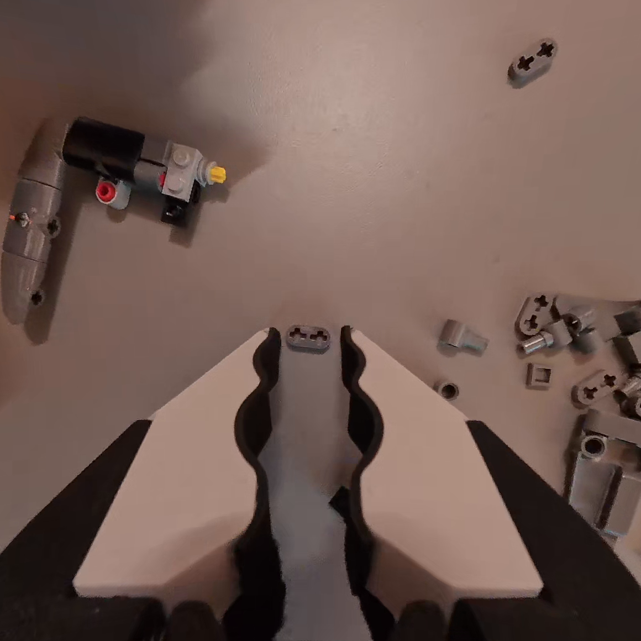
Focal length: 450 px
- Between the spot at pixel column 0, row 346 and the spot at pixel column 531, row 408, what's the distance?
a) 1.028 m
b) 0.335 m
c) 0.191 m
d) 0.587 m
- c)
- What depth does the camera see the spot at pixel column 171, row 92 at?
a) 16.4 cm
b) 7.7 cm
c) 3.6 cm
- a)
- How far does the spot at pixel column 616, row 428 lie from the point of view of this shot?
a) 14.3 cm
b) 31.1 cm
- a)
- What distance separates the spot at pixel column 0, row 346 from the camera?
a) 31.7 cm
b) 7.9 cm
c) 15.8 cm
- c)
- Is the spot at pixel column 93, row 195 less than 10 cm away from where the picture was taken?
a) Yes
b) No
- b)
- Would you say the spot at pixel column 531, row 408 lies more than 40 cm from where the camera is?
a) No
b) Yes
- a)
